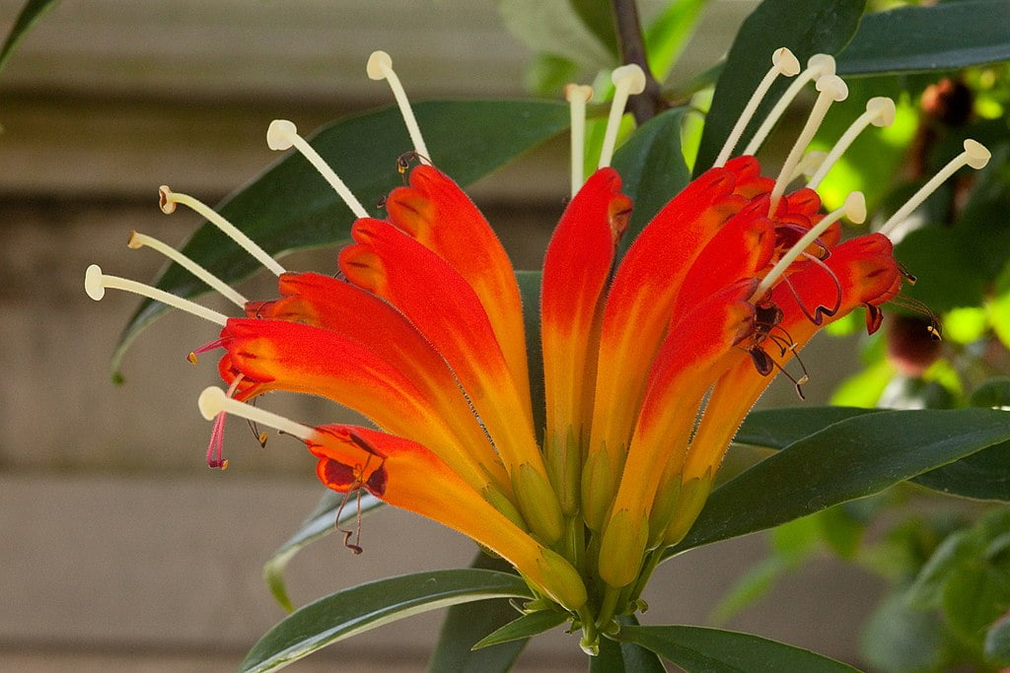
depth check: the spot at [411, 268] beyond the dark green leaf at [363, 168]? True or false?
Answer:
false
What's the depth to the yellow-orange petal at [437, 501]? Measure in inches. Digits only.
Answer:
11.6
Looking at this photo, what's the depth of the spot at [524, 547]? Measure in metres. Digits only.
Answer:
0.300
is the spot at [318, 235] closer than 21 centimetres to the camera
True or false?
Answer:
false
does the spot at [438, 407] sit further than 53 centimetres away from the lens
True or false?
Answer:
false
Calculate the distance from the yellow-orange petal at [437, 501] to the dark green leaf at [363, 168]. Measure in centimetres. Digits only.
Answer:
12.0
